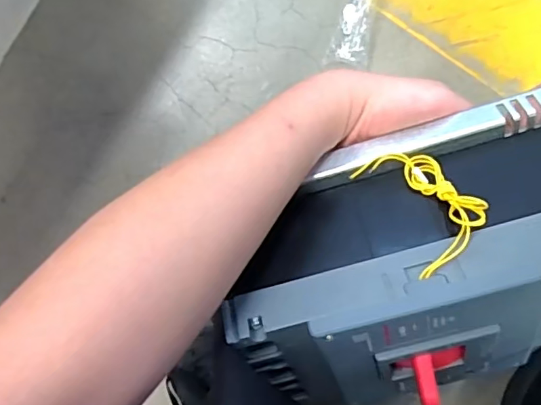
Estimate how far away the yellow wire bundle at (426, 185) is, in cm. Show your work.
Edge pixels: (383, 155), (455, 259)
Physical size ≈ 8.3 cm
Apparent size = √((455 - 383)² + (259 - 155)²) = 126 px
Focal length ≈ 500 px
Depth = focal length · physical size / apparent size = 500 · 8.3 / 126 = 32.9 cm
